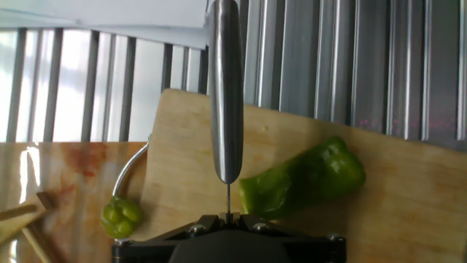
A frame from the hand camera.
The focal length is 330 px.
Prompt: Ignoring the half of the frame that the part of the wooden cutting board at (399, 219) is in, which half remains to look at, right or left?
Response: Left.

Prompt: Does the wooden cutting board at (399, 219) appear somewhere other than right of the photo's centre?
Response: No.

